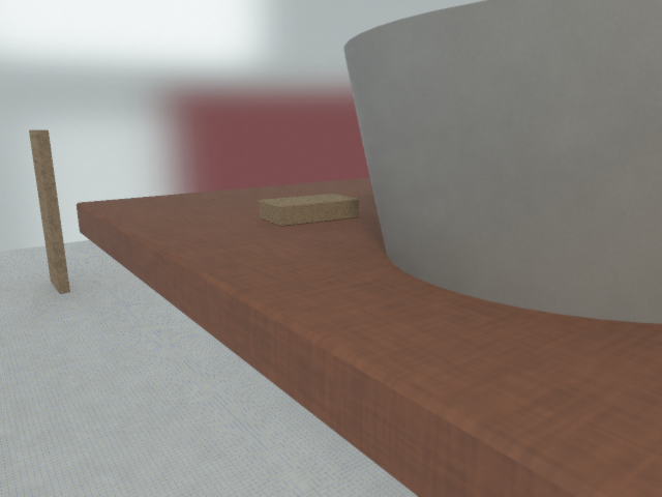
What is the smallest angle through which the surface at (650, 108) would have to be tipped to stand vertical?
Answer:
12°
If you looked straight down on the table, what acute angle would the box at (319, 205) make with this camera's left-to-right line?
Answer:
31°
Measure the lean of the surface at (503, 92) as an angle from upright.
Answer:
12°
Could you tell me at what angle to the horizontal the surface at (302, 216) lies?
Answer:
90°
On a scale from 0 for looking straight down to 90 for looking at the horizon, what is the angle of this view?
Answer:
77°
